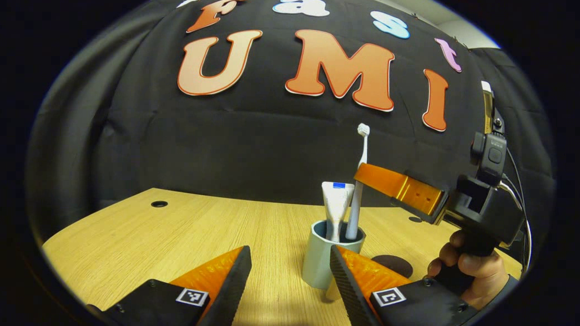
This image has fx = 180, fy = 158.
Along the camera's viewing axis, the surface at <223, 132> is 0.539 m out.
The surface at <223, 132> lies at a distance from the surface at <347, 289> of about 0.561 m.
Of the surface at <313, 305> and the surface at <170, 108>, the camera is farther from the surface at <170, 108>.
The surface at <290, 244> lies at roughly 0.344 m from the camera.
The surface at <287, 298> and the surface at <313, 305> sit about 0.042 m from each other.
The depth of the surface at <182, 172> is 0.557 m.
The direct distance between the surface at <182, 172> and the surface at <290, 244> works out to 0.475 m.
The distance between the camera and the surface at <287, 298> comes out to 0.185 m.
